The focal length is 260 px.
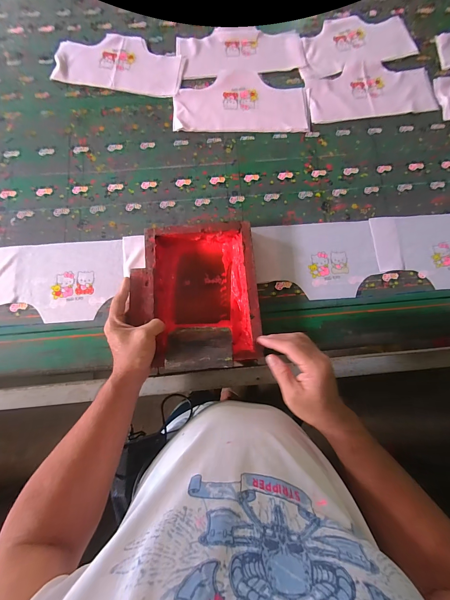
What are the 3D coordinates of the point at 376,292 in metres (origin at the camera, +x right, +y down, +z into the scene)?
(0.315, -0.016, 0.545)

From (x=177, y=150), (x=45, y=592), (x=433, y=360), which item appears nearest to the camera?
(x=45, y=592)

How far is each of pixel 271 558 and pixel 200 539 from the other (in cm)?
6.2

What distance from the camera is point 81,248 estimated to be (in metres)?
0.549

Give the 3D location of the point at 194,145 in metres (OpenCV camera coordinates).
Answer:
(-0.071, -0.357, 0.609)

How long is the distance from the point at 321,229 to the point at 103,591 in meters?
0.594

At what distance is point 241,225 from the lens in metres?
0.519

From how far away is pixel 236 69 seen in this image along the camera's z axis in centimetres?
64.6

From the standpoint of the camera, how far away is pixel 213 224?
516mm

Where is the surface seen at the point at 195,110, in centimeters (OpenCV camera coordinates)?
(-7.0, -44.8, 62.1)

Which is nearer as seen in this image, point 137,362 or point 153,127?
point 137,362

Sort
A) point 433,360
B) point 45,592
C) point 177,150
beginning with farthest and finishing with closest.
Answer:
1. point 177,150
2. point 433,360
3. point 45,592

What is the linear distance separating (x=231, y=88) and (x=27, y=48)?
53.3 centimetres

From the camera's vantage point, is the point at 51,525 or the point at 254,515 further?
the point at 51,525

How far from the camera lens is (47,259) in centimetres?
54.1

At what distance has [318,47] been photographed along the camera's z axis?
668mm

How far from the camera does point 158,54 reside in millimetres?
662

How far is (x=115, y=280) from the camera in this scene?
0.545 meters

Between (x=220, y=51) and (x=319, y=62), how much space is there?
250 millimetres

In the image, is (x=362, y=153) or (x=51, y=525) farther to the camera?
(x=362, y=153)

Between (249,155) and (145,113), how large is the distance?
271 millimetres

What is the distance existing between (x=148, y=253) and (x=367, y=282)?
17.72 inches

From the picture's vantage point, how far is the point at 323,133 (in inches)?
24.44
